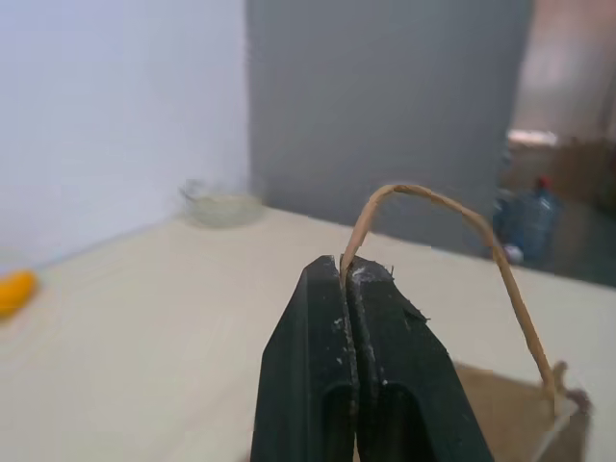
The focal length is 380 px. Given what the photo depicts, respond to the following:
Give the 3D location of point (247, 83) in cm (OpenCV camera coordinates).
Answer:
(-13.5, -33.9, 85.0)

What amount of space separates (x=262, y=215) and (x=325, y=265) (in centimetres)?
69.5

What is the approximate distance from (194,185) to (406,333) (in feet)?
2.533

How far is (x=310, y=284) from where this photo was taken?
0.255ft

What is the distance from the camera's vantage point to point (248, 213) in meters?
0.733

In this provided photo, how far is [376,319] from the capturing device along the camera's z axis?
0.222 ft

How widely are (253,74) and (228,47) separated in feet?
0.250

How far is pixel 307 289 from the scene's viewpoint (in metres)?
0.076

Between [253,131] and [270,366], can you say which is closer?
[270,366]

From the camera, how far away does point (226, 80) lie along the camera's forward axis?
0.802 m

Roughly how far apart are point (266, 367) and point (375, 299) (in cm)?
2.4

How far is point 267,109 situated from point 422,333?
33.48 inches

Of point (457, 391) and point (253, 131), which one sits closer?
point (457, 391)

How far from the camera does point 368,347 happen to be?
62 millimetres

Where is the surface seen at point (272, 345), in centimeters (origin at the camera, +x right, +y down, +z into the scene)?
(-0.6, 2.0, 6.8)

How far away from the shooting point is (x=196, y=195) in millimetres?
759

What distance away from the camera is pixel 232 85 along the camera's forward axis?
32.22 inches

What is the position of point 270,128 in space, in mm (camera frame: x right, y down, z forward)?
(-85, -242, 868)

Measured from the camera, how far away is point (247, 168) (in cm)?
90.9
